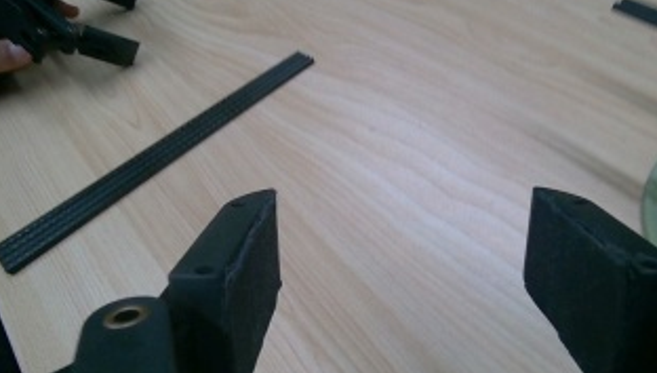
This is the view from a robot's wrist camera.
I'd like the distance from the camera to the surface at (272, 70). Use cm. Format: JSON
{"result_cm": 34.5}
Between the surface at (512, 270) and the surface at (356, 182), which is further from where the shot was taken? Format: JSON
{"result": "surface at (356, 182)"}
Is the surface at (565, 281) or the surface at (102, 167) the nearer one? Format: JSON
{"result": "surface at (565, 281)"}
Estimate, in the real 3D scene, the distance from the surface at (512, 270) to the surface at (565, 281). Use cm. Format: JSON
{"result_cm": 15.2}
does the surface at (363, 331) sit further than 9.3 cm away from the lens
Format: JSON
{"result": true}
